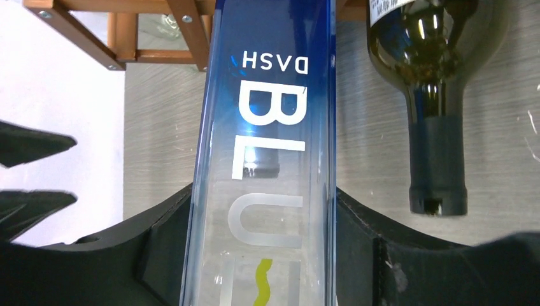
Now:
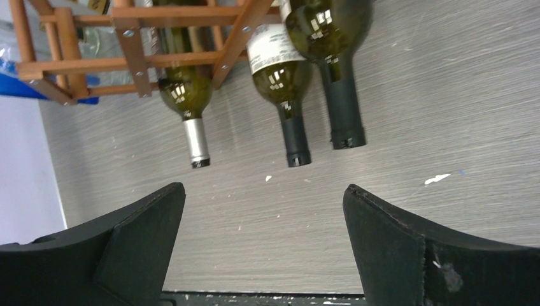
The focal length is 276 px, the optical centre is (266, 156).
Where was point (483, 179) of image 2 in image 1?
out of view
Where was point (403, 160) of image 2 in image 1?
out of view
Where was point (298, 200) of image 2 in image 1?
hidden
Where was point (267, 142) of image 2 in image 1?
[367, 159]
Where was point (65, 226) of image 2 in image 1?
[122, 212]
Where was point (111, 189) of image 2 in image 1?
[165, 183]
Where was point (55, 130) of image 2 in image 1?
[131, 110]
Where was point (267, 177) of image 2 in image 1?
hidden
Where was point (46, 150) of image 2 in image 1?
[122, 130]
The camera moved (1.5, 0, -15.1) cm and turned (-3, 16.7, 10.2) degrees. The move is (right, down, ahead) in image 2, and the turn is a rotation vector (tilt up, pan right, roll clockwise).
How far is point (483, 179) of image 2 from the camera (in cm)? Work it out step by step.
Same point in image 1: out of view, so can't triangulate
Estimated depth ≈ 32.5 cm
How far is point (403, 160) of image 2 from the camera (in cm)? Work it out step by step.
Same point in image 1: out of view, so can't triangulate
Estimated depth ≈ 36.0 cm
